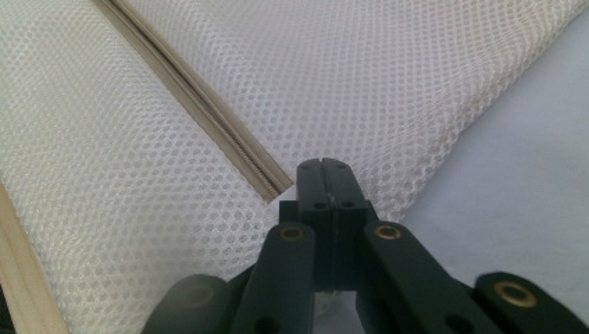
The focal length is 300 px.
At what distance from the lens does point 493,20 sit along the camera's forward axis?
136 mm

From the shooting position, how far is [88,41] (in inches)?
6.33

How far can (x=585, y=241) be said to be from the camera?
97 mm

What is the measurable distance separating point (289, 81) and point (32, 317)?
11.5cm

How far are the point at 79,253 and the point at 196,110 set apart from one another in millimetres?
64

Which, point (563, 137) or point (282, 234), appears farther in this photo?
point (563, 137)

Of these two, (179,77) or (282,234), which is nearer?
(282,234)

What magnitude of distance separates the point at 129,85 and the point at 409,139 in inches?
4.59

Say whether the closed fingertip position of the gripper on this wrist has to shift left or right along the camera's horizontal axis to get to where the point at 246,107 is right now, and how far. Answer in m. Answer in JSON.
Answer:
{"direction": "left", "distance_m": 0.027}

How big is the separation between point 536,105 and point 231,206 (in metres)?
0.133

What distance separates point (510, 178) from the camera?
0.112 m

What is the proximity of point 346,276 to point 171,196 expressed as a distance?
0.188 ft

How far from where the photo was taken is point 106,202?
9.5cm

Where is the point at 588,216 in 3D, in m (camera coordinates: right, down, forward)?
(0.100, 0.017, 0.102)

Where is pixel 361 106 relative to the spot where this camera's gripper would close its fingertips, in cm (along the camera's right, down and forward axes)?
(1.7, -3.0, 0.3)

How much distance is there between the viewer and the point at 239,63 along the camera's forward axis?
13.7cm

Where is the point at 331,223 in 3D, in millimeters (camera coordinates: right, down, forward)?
(9, 14, 73)

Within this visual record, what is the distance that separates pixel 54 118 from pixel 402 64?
148 millimetres

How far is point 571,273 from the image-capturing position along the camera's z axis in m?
0.093

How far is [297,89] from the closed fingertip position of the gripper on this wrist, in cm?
4.1

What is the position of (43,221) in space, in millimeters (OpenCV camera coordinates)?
(-79, 18, 95)

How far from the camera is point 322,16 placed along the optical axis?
0.163m

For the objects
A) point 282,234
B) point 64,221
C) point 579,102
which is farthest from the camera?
point 579,102

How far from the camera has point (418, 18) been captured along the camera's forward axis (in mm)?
147

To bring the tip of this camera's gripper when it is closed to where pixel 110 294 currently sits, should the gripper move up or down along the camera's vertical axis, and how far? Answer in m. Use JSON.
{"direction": "down", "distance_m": 0.028}

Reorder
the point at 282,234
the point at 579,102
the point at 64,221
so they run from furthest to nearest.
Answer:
the point at 579,102, the point at 64,221, the point at 282,234

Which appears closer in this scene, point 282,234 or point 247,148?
point 282,234
